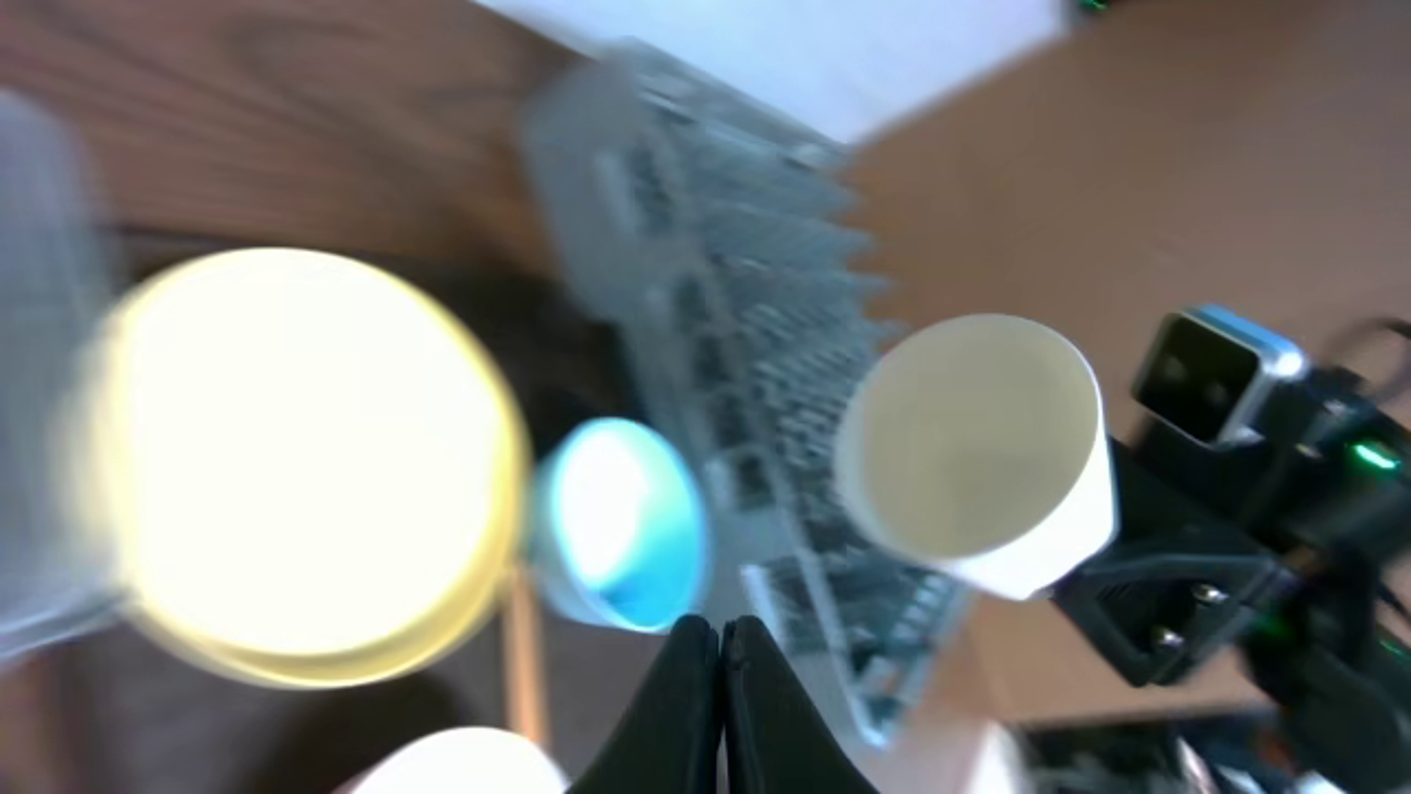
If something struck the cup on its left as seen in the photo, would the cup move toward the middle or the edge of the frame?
the edge
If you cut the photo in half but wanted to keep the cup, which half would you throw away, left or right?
left
